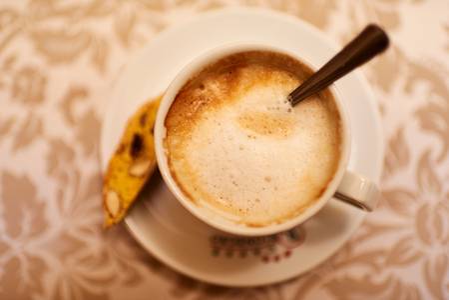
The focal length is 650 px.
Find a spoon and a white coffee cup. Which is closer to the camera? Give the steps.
Spoon: pixel (343, 62), depth ≈ 29.2 cm
White coffee cup: pixel (334, 187), depth ≈ 32.1 cm
Depths: 29.2 < 32.1
Closer: spoon
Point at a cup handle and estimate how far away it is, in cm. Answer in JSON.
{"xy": [357, 191], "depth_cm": 32.8}
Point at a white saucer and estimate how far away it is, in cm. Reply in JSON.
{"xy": [189, 230], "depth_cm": 36.5}
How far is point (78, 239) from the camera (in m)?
0.387
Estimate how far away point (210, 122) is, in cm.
34.0
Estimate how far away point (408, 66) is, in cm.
40.4
